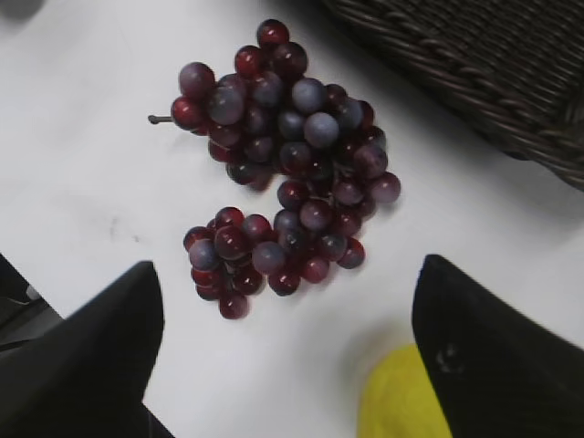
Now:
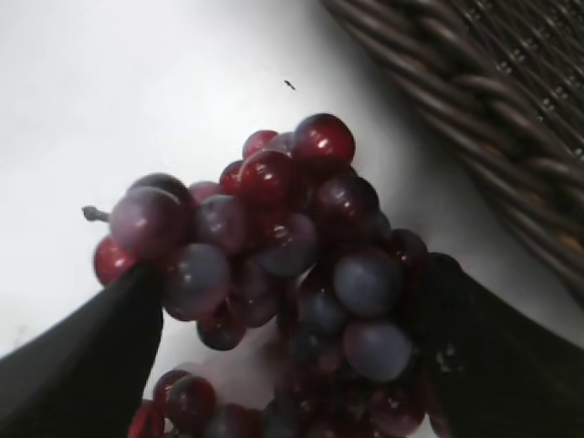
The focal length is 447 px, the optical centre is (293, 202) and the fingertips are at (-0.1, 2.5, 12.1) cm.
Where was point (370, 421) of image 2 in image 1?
[336, 205]
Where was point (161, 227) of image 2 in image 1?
[204, 77]
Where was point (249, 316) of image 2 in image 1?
[257, 153]
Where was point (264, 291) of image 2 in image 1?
[262, 125]
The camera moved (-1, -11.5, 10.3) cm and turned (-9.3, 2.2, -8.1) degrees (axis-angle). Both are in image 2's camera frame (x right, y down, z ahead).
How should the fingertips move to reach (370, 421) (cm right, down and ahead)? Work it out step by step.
Same point in image 1: (336, 205)
Lens distortion: small
Corrected for the turn = (336, 205) rotated by (9.3, -2.2, 8.1) degrees = (323, 137)
Disparity in y = 137 − 421 = -284 px
Pixels from centre = 137 − 202 = -65 px
Depth = (focal length × move down − pixels from centre × move ahead) ÷ disparity = (447 × (-11.5) − (-65) × 10.3) ÷ (-284) = (-5140.5 − (-669.5)) ÷ (-284) = -4471 ÷ (-284) = 15.7 cm
Right of the camera = (x − centre x) × depth ÷ focal length = (370 − 293) × 15.7 ÷ 447 = 2.7 cm
Down from the camera = (y − centre y) × depth ÷ focal length = (421 − 202) × 15.7 ÷ 447 = 7.7 cm
Offset = (right, down, depth) − fingertips = (2.7, 7.7, 15.7) − (-0.1, 2.5, 12.1) = (2.8, 5.2, 3.6) cm
Would closing now pinch that exact spot? no
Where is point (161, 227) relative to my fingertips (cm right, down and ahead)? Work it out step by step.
Same point in image 1: (204, 77)
Lens distortion: small
Corrected for the turn = (204, 77) rotated by (9.3, -2.2, 8.1) degrees = (205, -21)
Disparity in y = -21 − 227 = -248 px
Pixels from centre = -21 − 202 = -223 px
Depth = (focal length × move down − pixels from centre × move ahead) ÷ disparity = (447 × (-11.5) − (-223) × 10.3) ÷ (-248) = (-5140.5 − (-2296.9)) ÷ (-248) = -2843.6 ÷ (-248) = 11.5 cm
Right of the camera = (x − centre x) × depth ÷ focal length = (161 − 293) × 11.5 ÷ 447 = -3.4 cm
Down from the camera = (y − centre y) × depth ÷ focal length = (227 − 202) × 11.5 ÷ 447 = 0.6 cm
Offset = (right, down, depth) − fingertips = (-3.4, 0.6, 11.5) − (-0.1, 2.5, 12.1) = (-3.3, -1.9, -0.6) cm
Would closing now pinch that exact spot? no
